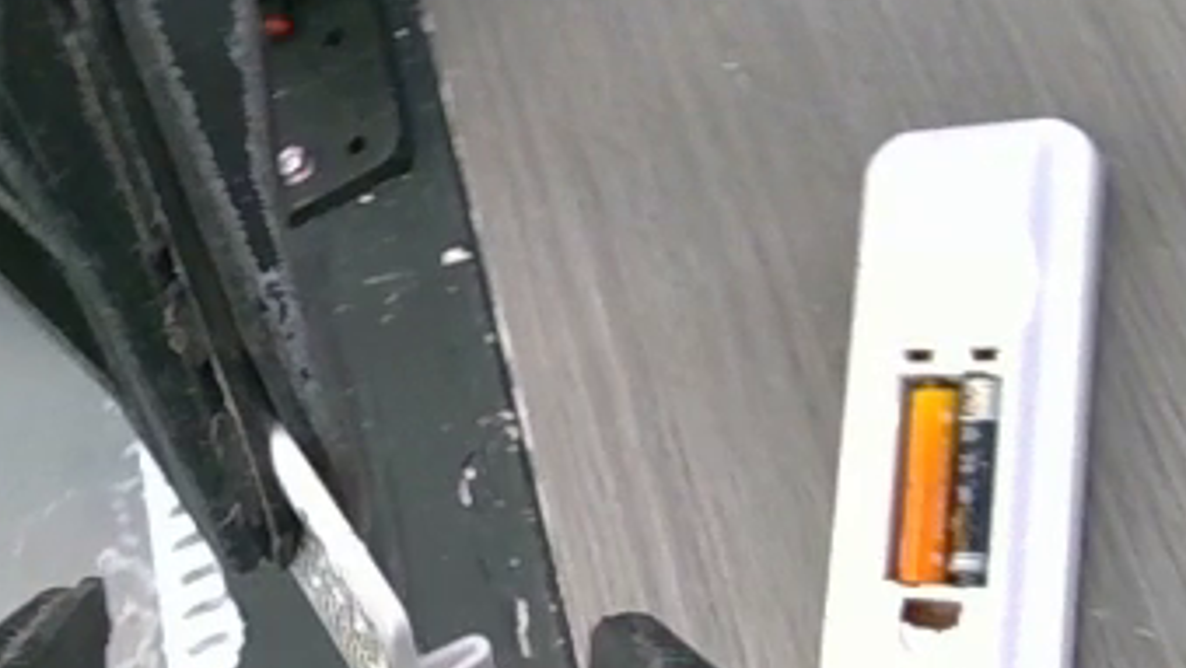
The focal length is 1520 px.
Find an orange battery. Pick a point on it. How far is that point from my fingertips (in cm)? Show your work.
Where the fingertips would meet: pixel (340, 624), depth ≈ 14.9 cm
Orange battery: pixel (935, 396), depth ≈ 32.2 cm
Ahead = object depth - fingertip depth = 32.2 - 14.9 = 17.3 cm
Right of the fingertips ≈ 12.3 cm
Down from the fingertips ≈ -2.9 cm
Straight-line distance = sqrt(ahead^2 + right^2 + down^2) = sqrt(17.3^2 + 12.3^2 + (-2.9)^2) = 21.4 cm
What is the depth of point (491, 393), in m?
0.411
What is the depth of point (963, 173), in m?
0.332
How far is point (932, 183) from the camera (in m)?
0.336
